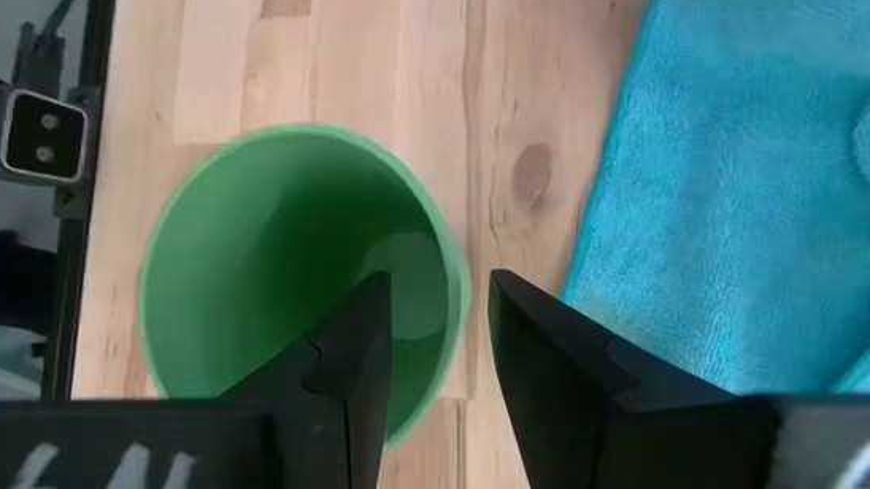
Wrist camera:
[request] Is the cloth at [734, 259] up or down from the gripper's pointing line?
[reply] Down.
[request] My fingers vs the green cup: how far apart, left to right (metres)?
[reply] 0.045 m to the left.
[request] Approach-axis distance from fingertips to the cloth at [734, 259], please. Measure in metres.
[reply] Around 0.084 m.
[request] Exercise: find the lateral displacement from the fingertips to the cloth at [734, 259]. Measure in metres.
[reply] 0.122 m to the right.
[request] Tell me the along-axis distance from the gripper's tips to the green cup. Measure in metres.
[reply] Around 0.073 m.
